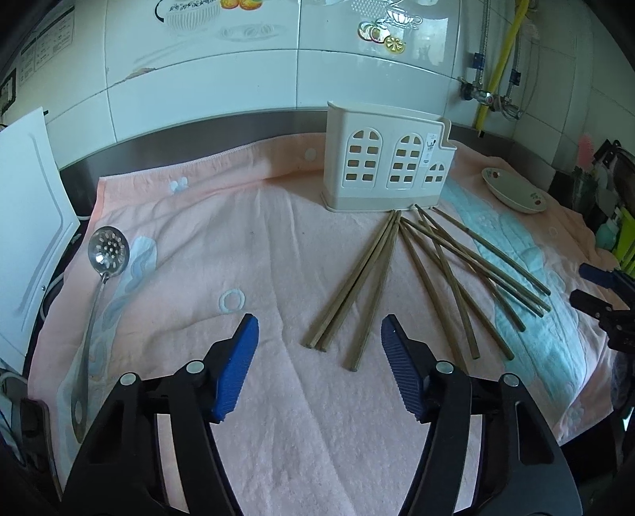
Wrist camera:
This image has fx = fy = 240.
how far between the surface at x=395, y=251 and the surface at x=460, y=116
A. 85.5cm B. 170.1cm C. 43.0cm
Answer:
C.
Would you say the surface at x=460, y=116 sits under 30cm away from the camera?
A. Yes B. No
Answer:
B.
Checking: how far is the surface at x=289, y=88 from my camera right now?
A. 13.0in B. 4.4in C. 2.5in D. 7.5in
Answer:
A.
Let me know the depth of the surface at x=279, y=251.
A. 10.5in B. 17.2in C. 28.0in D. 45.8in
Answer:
A.
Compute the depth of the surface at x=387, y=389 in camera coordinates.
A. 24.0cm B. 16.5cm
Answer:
B.
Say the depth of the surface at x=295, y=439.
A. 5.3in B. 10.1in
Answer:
A.
